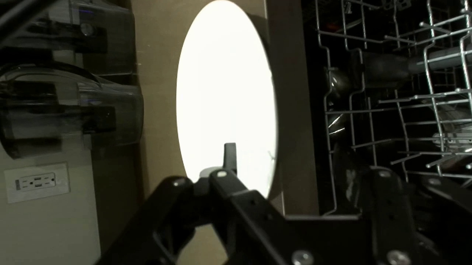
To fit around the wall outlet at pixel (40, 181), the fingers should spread 7.7 centimetres.
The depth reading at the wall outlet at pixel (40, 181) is 66.0 centimetres.
